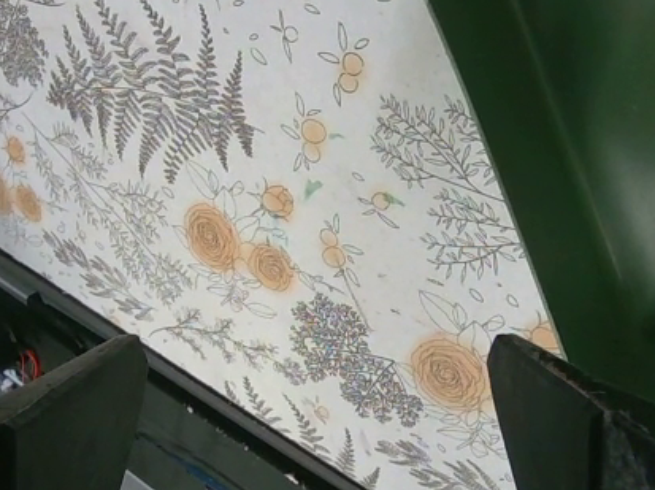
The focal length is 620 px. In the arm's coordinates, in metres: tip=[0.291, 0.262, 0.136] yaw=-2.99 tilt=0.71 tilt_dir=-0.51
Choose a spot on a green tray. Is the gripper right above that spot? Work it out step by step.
Green tray: at (628, 24)
Going straight down, the gripper lands at: (497, 199)
Error right in the picture ~ 0.036 m
Error up in the picture ~ 0.066 m
Picture right, in the arm's axes = (cos(yaw), sin(yaw)) = (cos(-2.99), sin(-2.99)) = (-0.989, -0.151)
Picture up, in the arm's axes = (-sin(yaw), cos(yaw)) = (0.151, -0.989)
Move = error right * picture right + error up * picture up = 0.036 * (-0.989, -0.151) + 0.066 * (0.151, -0.989) = (-0.026, -0.071) m
Target = tip + move = (0.291, 0.262) + (-0.026, -0.071) = (0.265, 0.191) m
Length of the move = sqrt((-0.026)**2 + (-0.071)**2) = 0.076 m
Lined up (within 0.02 m)? 0.076 >= 0.02, so no
